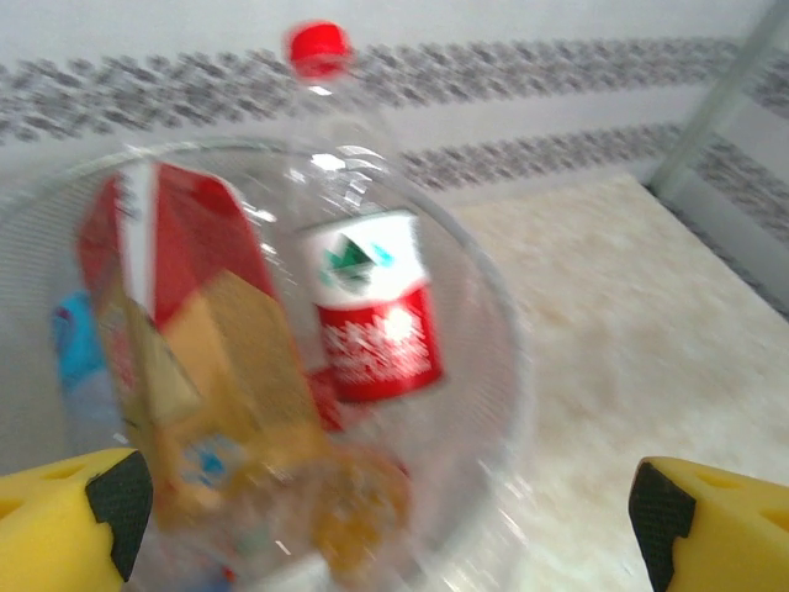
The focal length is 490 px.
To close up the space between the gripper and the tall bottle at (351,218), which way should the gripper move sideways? left
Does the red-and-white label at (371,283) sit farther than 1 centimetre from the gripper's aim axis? yes
